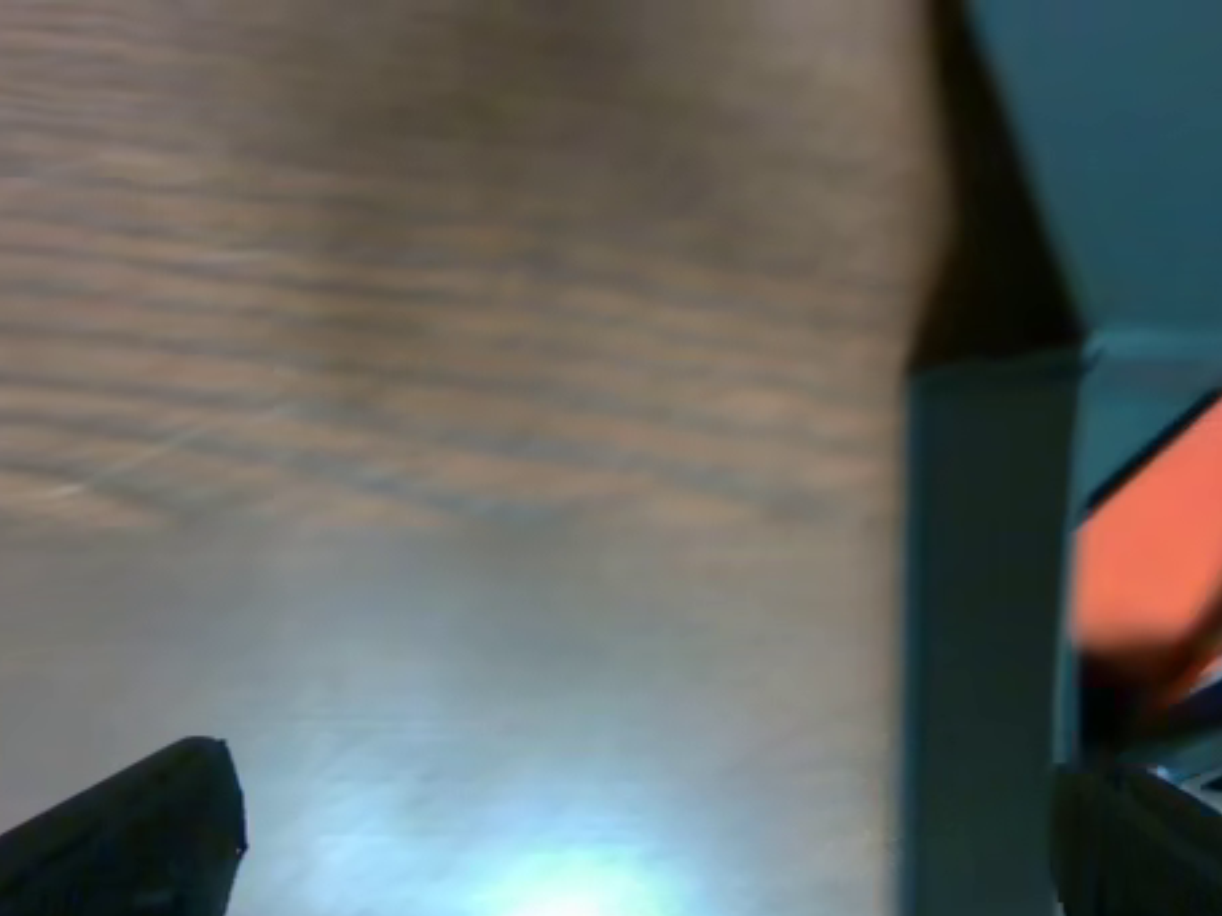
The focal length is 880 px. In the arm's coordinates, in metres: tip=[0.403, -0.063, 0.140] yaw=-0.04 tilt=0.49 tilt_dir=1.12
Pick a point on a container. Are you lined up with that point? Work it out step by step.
Container: at (995, 619)
Where the gripper would land: (534, 598)
Error right in the image: about 0.107 m
Error up in the image: about 0.000 m
Image right, in the arm's axes = (cos(yaw), sin(yaw)) = (cos(-0.04), sin(-0.04)) = (0.999, -0.040)
Image up, in the arm's axes = (-sin(yaw), cos(yaw)) = (0.040, 0.999)
Move = error right * image right + error up * image up = 0.107 * (0.999, -0.040) + 0.000 * (0.040, 0.999) = (0.107, -0.004) m
Goal = tip + move = (0.403, -0.063) + (0.107, -0.004) = (0.510, -0.067) m
Length of the move = sqrt(0.107^2 + (-0.004)^2) = 0.107 m
Lined up (within 0.02 m)? 0.107 >= 0.02, so no
